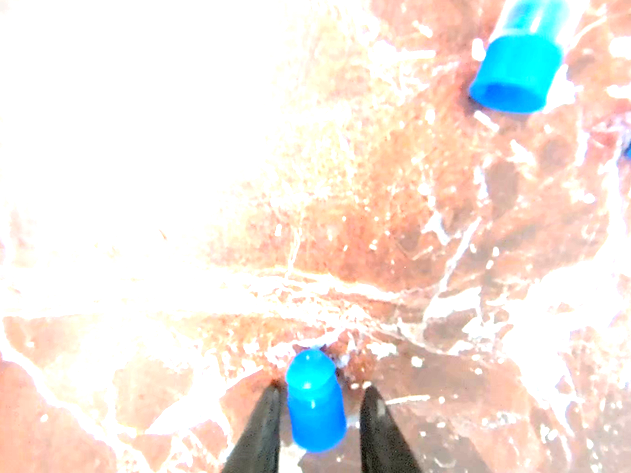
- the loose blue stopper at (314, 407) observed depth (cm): 8.6
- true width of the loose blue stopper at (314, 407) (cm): 1.6
